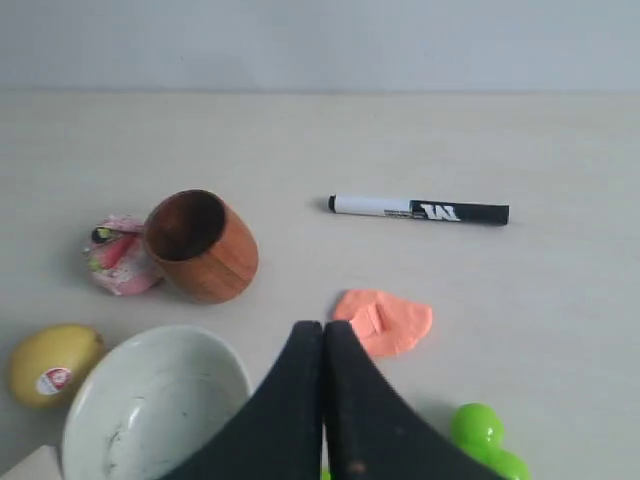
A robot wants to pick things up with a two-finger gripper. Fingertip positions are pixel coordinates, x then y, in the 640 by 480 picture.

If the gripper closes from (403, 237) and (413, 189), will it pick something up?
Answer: Yes

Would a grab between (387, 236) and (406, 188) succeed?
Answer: Yes

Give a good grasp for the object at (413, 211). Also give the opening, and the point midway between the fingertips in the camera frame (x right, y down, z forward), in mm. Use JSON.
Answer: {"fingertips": [[411, 231], [416, 196]], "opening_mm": 35, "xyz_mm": [81, -6, 415]}

